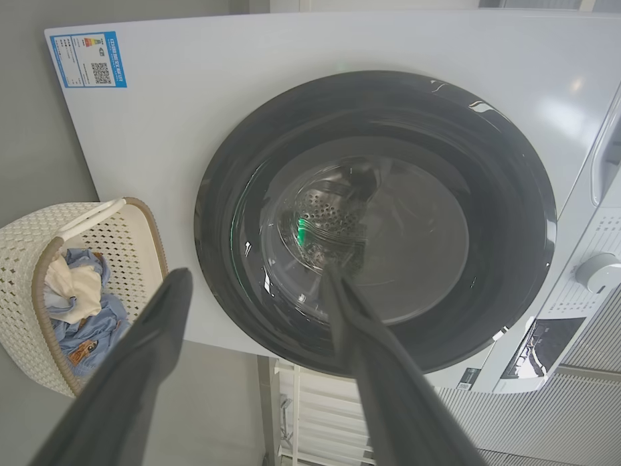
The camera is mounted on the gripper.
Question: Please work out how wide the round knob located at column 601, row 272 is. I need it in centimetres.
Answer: 5.0 cm.

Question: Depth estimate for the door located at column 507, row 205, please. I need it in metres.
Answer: 0.367 m.

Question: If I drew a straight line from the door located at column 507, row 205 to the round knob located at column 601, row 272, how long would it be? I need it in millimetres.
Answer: 168 mm.

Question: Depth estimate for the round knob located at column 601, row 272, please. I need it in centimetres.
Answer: 39.4 cm.

